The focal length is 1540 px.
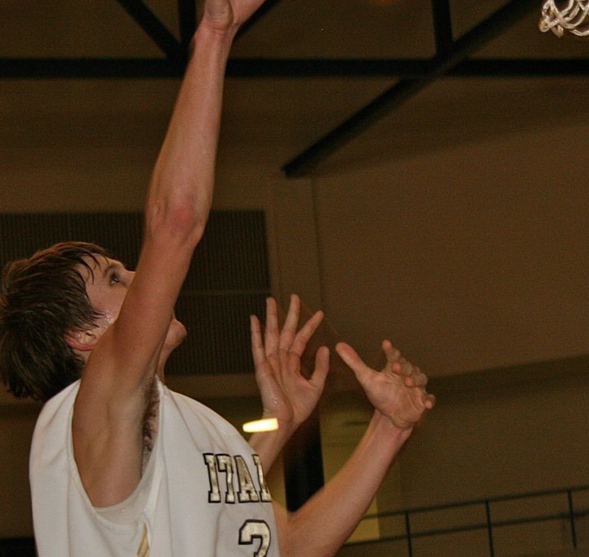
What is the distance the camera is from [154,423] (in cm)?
285

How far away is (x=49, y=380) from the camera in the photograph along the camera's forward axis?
300 cm

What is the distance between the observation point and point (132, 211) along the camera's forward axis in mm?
16763

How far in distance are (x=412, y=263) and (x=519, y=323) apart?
1353mm

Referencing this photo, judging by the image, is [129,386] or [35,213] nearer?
[129,386]

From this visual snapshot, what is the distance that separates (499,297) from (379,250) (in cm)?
145

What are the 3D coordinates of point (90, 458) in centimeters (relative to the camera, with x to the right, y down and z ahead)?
(-37, 32, 277)

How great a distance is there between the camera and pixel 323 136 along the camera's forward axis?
1712 cm

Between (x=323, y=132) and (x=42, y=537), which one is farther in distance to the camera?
(x=323, y=132)

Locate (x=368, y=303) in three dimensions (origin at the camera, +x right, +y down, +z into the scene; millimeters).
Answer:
(824, 275, 17086)

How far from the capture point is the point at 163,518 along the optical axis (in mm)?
2791

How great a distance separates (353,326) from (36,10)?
4.85 metres

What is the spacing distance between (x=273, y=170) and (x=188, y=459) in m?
14.7

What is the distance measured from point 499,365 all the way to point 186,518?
1424 centimetres

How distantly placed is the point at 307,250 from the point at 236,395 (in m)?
1.81

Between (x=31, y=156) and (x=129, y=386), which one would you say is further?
(x=31, y=156)

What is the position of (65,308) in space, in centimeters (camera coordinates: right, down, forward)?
(-44, 6, 296)

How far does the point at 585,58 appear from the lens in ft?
49.0

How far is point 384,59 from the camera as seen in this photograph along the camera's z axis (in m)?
14.3

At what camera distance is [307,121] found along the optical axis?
56.9ft

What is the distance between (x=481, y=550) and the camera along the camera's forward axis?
60.3 ft
